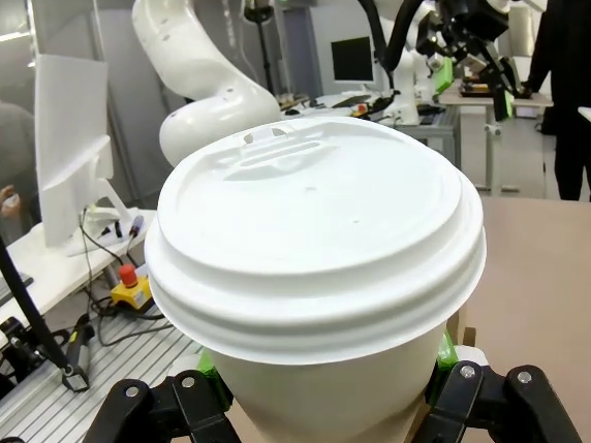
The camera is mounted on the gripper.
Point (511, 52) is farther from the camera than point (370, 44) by 233 cm.
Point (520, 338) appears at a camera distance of 35 cm.
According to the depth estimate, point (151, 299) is 78 cm from the camera.
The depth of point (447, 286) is 7 cm.
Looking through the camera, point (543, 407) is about 7 cm away.
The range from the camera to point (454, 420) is 8 cm.
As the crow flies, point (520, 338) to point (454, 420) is 35 cm.
